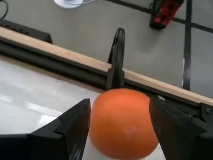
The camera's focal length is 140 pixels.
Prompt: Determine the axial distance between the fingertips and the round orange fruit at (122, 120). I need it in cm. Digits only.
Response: 1.5

